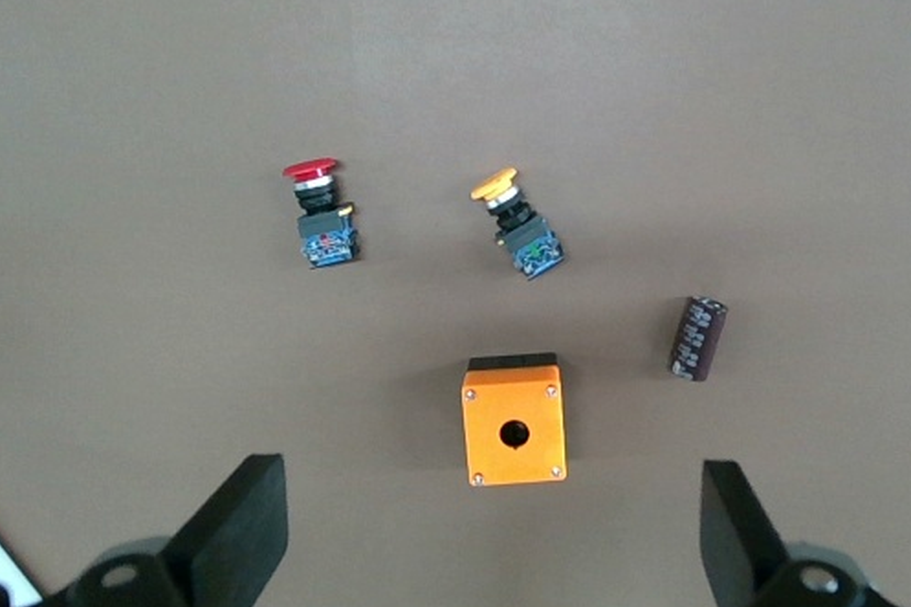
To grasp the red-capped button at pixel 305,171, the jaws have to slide left.
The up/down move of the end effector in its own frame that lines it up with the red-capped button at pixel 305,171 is 0.05m up.
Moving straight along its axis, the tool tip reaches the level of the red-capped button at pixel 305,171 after 0.36m.
